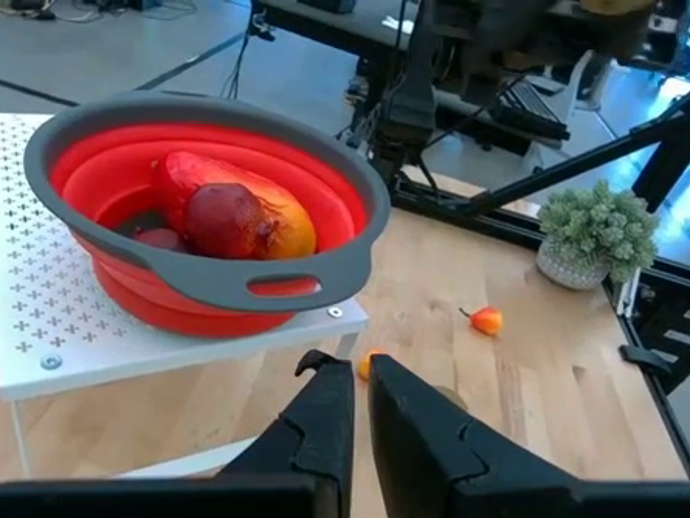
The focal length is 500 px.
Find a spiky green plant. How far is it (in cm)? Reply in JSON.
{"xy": [597, 222], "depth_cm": 61.9}
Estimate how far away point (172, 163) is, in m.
0.322
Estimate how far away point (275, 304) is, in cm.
20.4
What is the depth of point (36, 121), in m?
0.445
